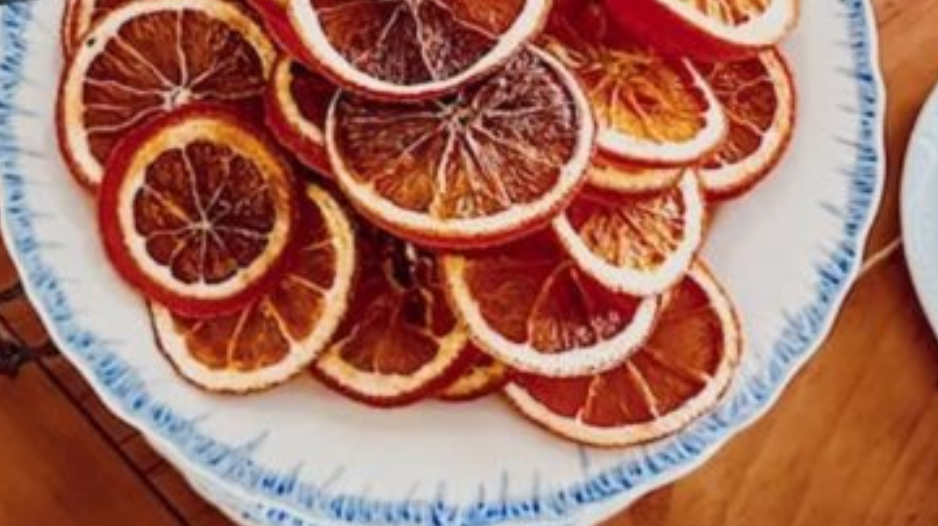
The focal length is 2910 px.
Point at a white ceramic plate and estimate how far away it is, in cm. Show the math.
Pixel: (454, 443)
Opposite edges: (22, 269), (879, 141)
Span in pixels = sqrt((879 - 22)**2 + (269 - 141)**2) = 867 px
Real span ~ 21.3 cm
Depth = focal length * real span / span in pixels = 2910 * 21.3 / 867 = 71.5 cm
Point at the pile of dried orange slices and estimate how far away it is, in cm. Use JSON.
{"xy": [439, 95], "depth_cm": 70.4}
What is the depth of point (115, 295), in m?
0.712
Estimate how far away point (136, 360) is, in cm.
70.4
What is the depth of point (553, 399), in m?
0.713
